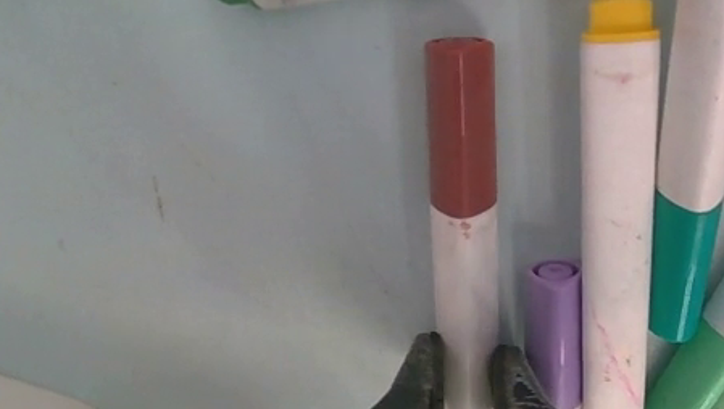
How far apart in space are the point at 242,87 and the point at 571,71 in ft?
0.199

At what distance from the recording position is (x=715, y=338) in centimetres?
12.8

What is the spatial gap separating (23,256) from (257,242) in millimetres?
52

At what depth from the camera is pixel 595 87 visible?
0.109 meters

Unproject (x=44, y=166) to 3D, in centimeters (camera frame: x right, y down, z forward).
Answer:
(-6.2, -0.7, 15.2)

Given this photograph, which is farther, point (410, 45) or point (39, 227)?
point (39, 227)

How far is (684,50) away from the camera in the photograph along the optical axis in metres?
0.106

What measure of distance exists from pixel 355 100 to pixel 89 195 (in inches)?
2.33

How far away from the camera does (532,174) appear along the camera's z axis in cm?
13.0

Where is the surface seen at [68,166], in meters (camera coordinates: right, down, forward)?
(-0.057, -0.007, 0.151)

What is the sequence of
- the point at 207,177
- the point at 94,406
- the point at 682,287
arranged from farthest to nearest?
the point at 94,406 > the point at 207,177 > the point at 682,287

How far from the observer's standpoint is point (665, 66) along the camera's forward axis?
0.118m

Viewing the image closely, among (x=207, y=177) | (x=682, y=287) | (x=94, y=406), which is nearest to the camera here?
(x=682, y=287)

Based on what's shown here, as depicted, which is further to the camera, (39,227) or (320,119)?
(39,227)

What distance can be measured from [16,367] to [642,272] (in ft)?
0.467

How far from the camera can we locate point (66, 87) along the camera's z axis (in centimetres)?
14.4

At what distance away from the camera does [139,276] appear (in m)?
0.157

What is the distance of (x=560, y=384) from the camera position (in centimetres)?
13.3

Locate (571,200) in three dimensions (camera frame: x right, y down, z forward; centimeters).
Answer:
(4.1, -0.1, 13.0)

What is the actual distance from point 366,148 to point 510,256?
0.116 feet

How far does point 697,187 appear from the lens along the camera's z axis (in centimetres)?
11.0

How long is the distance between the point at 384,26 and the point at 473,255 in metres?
0.044

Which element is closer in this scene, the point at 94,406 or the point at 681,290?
the point at 681,290
